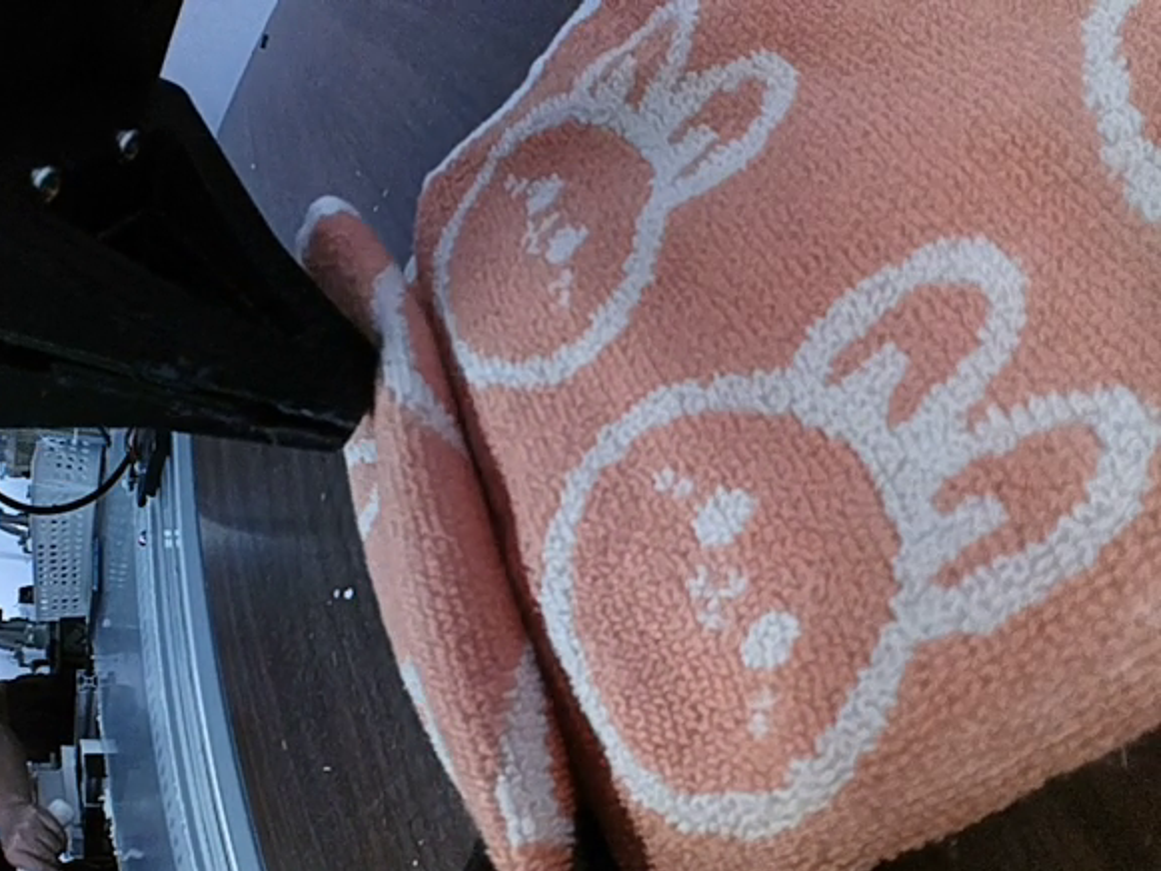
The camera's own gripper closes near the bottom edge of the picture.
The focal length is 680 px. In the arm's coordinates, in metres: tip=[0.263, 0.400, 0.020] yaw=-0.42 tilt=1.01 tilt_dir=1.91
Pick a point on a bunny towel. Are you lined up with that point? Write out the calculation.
Bunny towel: at (754, 460)
Going straight down, the gripper lands at: (542, 838)
Error right in the image ≈ 0.042 m
Error up in the image ≈ 0.048 m
Image right, in the arm's axes = (cos(yaw), sin(yaw)) = (cos(-0.42), sin(-0.42)) = (0.913, -0.408)
Image up, in the arm's axes = (-sin(yaw), cos(yaw)) = (0.408, 0.913)
Move = error right · image right + error up · image up = 0.042 · (0.913, -0.408) + 0.048 · (0.408, 0.913) = (0.058, 0.027) m
New position = tip + move = (0.263, 0.400) + (0.058, 0.027) = (0.321, 0.427) m
Distance to move = √(0.058² + 0.027²) = 0.064 m
Lined up (within 0.02 m)? 0.064 ≥ 0.02, so no
